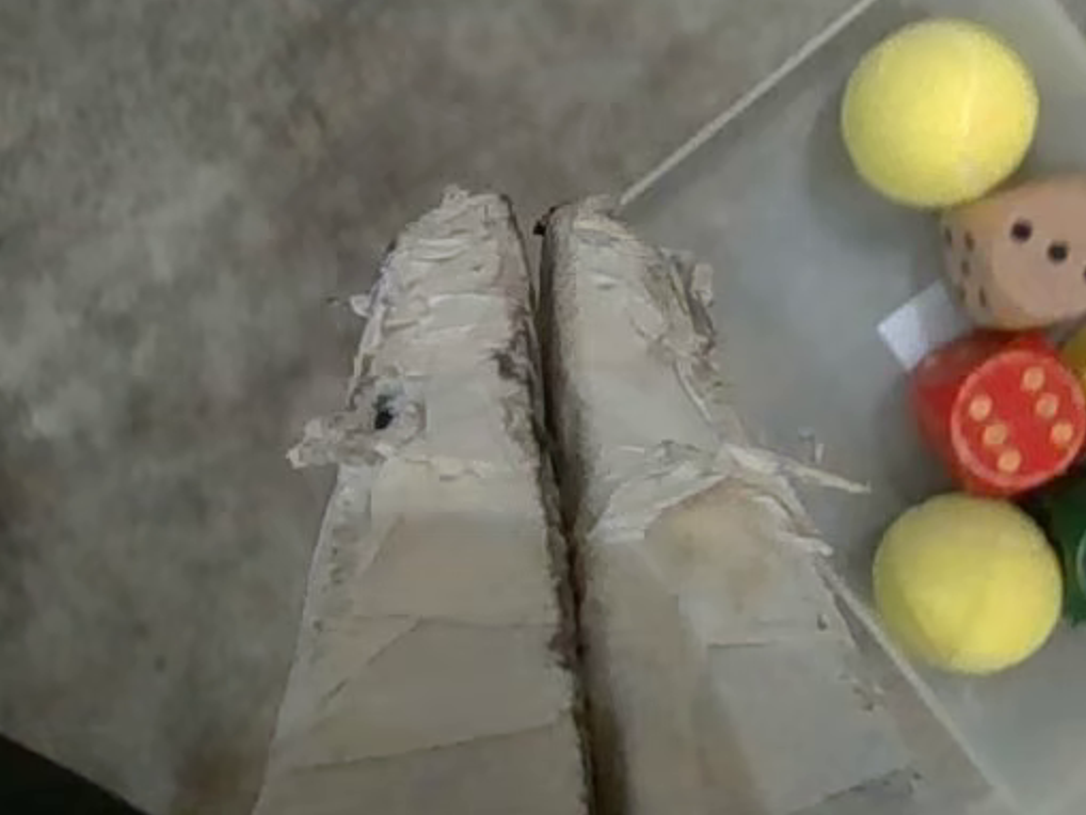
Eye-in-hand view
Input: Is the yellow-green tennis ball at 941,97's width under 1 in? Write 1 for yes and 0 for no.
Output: 0
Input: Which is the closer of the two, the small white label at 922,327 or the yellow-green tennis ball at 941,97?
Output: The yellow-green tennis ball.
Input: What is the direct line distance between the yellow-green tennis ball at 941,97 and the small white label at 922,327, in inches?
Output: 4 in.
